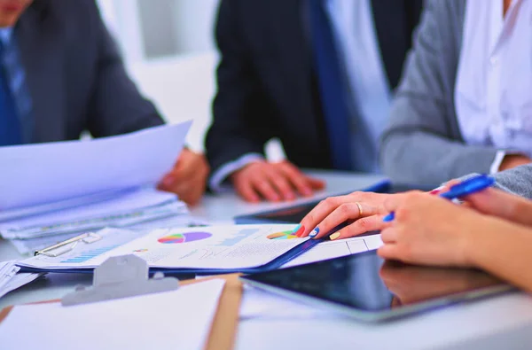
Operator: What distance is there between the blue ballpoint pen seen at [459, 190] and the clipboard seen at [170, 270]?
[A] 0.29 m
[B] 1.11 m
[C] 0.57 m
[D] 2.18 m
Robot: A
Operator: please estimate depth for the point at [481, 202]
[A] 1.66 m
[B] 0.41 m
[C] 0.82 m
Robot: C
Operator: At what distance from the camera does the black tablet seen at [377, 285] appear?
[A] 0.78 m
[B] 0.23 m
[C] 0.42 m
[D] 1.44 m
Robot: A
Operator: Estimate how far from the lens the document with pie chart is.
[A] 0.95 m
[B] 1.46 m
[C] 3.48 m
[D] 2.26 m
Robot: A
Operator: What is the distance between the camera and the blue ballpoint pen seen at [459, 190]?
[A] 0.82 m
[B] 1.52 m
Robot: A
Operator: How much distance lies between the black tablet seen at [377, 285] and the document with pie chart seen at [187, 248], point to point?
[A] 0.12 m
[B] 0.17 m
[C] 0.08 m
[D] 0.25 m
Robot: D
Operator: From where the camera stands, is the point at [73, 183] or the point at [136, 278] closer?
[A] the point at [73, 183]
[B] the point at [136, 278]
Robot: B
